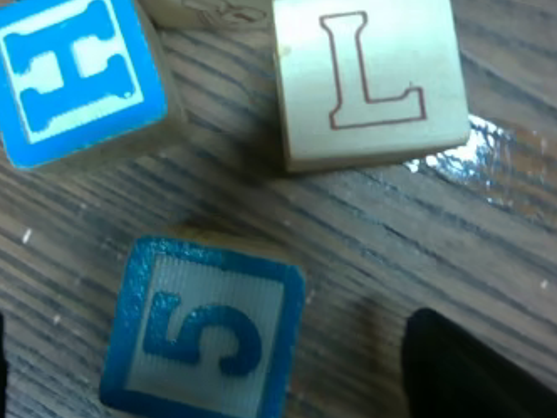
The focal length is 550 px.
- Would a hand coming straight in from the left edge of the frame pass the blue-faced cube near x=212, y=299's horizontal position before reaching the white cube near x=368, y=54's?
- Yes.
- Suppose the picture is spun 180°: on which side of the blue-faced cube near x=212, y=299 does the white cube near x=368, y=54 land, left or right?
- Left.
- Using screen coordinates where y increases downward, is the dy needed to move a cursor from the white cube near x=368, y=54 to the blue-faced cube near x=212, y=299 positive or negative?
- Positive.
